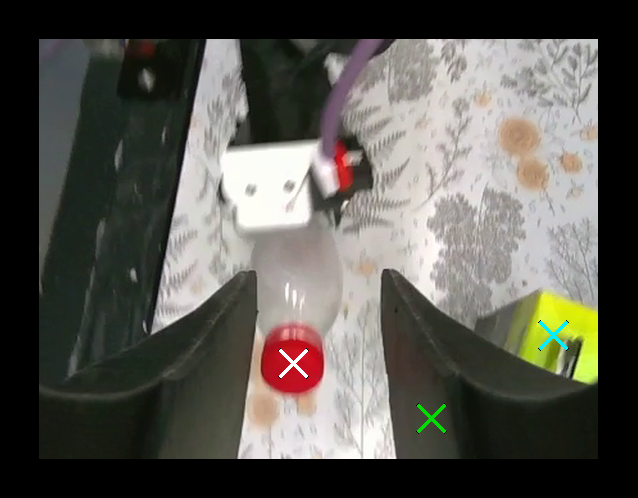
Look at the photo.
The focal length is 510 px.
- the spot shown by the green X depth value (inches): 3.4
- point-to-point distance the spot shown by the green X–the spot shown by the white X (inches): 6.4
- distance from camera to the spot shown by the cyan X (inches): 10.6
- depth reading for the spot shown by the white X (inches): 9.6
